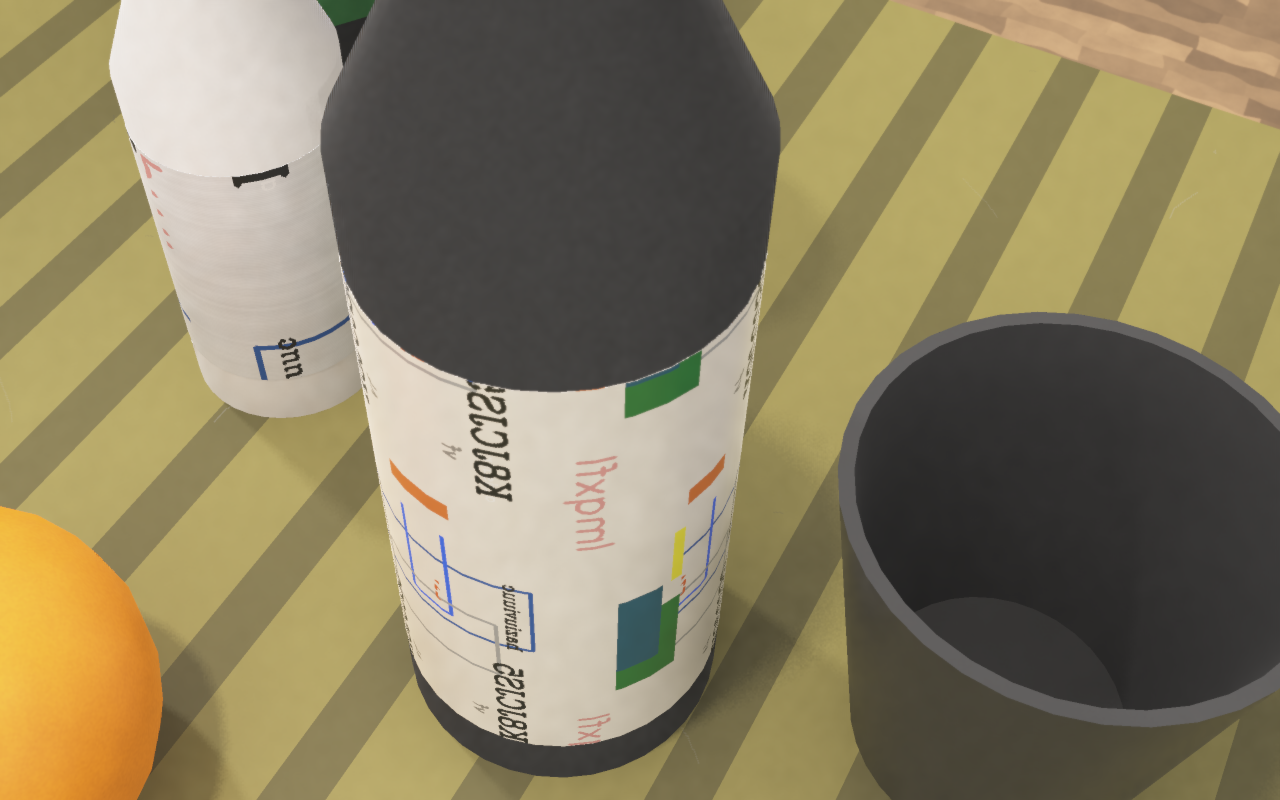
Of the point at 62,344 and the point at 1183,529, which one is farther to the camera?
the point at 62,344

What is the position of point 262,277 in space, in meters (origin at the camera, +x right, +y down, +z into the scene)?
(-0.085, -0.028, 0.345)

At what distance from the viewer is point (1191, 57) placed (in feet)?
5.473

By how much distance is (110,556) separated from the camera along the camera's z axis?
0.358 m

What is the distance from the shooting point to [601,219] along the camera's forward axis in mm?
204

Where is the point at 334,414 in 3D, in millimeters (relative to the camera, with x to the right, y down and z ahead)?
(-77, 4, 386)

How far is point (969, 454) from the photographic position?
32.0 cm

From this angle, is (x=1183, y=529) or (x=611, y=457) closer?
(x=611, y=457)

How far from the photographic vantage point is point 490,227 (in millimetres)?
204

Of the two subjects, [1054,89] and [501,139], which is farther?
[1054,89]

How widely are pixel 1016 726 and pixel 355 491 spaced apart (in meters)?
0.179

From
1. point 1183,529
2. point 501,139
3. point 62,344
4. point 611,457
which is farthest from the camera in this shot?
point 62,344

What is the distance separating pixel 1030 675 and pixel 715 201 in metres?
0.174

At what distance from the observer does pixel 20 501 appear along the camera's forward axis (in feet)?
1.203

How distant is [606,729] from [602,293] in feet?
0.431

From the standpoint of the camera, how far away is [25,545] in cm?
28.1

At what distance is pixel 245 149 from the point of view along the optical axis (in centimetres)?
31.6

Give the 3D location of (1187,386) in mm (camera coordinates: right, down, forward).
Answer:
(107, -3, 297)

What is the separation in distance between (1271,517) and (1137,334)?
0.042m

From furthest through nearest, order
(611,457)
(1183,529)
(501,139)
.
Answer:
(1183,529) → (611,457) → (501,139)

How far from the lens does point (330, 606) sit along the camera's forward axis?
1.151 ft

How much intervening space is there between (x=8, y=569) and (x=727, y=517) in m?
0.131

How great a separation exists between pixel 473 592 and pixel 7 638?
81 millimetres
